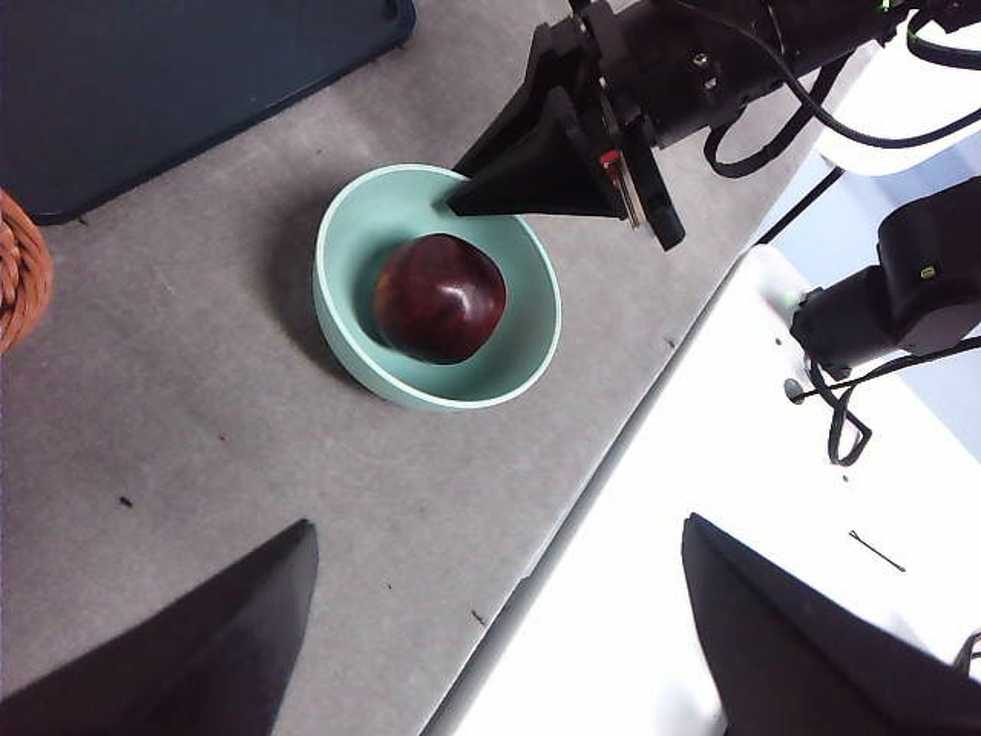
Side to side, the width of the plum is about 2.3 inches.
The image puts the plum at a depth of 12.2 inches.
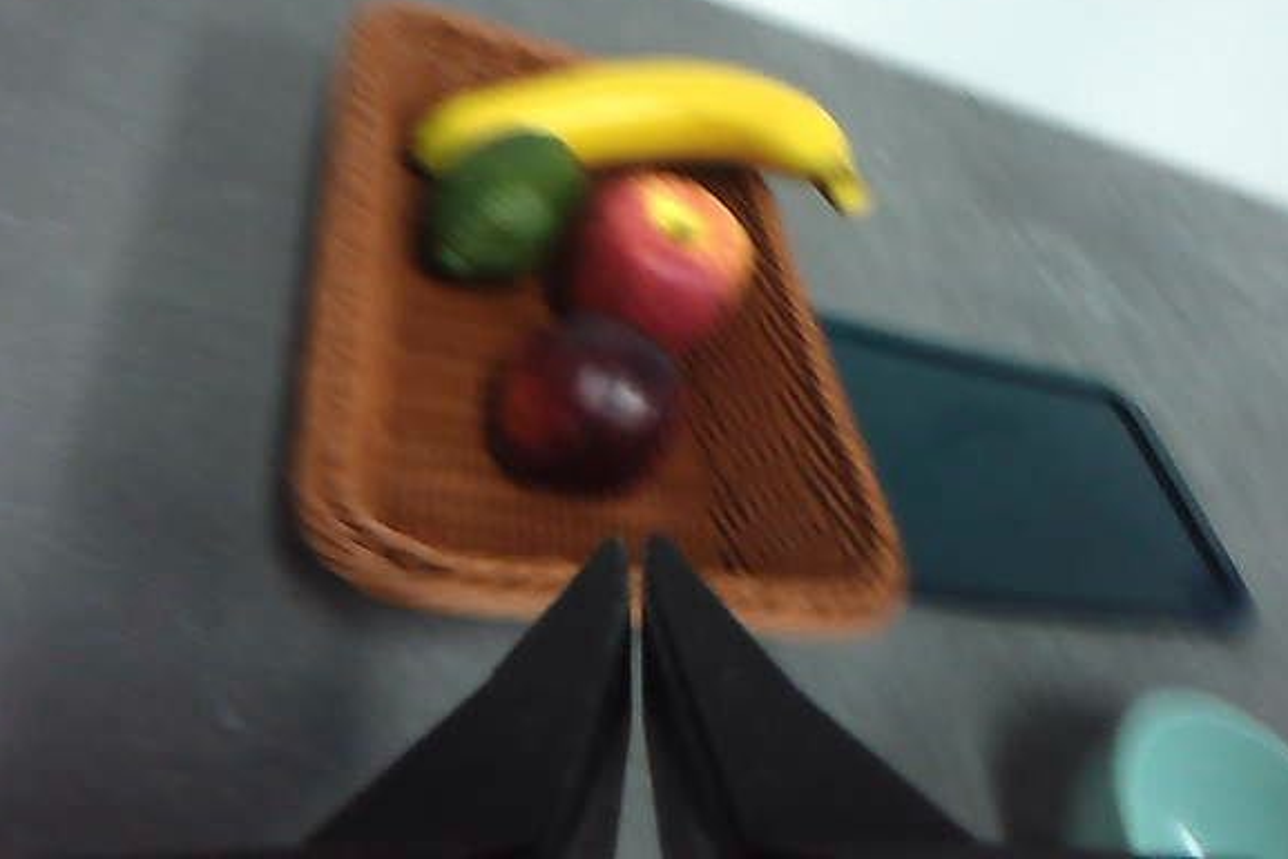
Side to side, the width of the green fruit is about 1.8 inches.
The image puts the green fruit at a depth of 15.0 inches.
